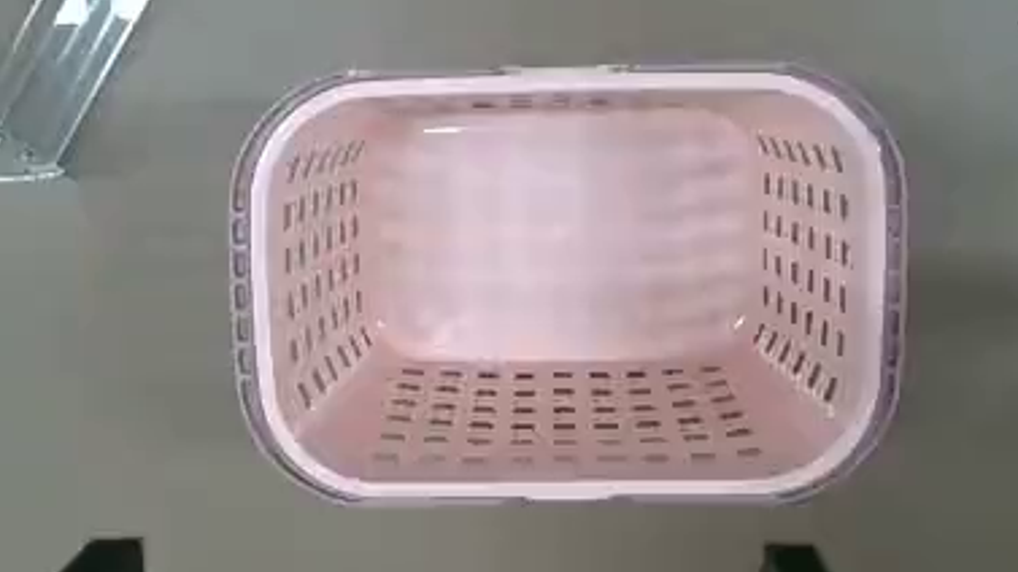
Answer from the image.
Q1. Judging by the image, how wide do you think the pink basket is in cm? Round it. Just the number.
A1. 20

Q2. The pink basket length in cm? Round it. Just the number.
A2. 30

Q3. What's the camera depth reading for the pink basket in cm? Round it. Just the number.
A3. 64

